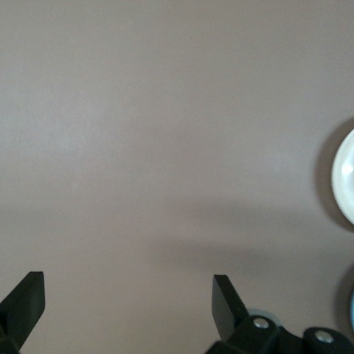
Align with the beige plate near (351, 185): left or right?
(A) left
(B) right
B
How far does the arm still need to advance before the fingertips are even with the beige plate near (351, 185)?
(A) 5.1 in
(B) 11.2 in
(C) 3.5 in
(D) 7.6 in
B
